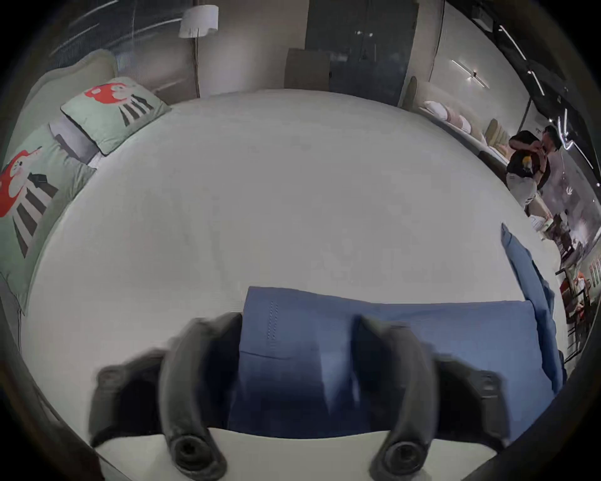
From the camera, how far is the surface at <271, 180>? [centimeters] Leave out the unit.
19
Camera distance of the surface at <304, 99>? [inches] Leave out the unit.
20
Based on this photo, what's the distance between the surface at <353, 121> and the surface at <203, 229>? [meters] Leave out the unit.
0.43
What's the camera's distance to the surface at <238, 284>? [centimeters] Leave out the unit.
12
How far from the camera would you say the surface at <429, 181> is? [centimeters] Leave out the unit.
23
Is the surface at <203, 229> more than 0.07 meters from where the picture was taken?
yep
